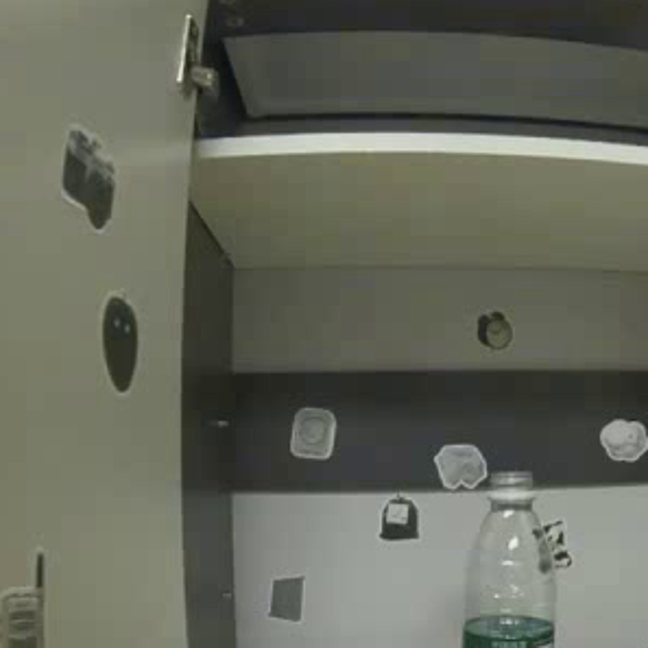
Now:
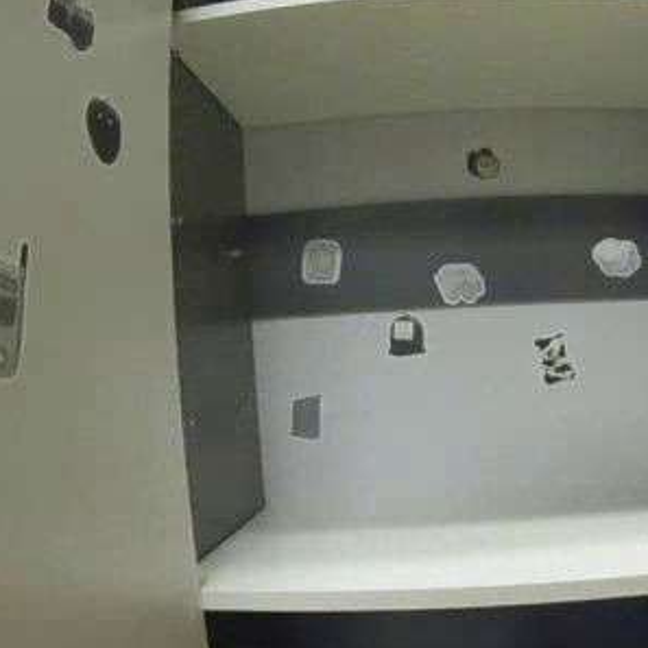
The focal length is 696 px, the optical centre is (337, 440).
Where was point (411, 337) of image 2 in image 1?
[404, 520]
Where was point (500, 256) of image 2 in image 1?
[504, 435]
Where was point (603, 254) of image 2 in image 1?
[610, 436]
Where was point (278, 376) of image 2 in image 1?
[258, 553]
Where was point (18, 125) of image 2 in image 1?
[20, 371]
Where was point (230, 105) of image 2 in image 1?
[227, 245]
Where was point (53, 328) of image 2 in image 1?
[69, 645]
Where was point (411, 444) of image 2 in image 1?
[395, 629]
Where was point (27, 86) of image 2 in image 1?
[31, 302]
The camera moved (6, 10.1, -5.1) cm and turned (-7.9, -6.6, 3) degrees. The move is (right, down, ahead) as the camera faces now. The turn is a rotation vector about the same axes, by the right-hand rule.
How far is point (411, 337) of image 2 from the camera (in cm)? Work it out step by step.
Match in image 1: (404, 520)
Lens distortion: too large to triangulate
Depth by eye ≈ 65.8 cm
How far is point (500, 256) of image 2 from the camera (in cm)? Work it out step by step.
Match in image 1: (504, 435)
Lens distortion: too large to triangulate
Depth by eye ≈ 63.8 cm
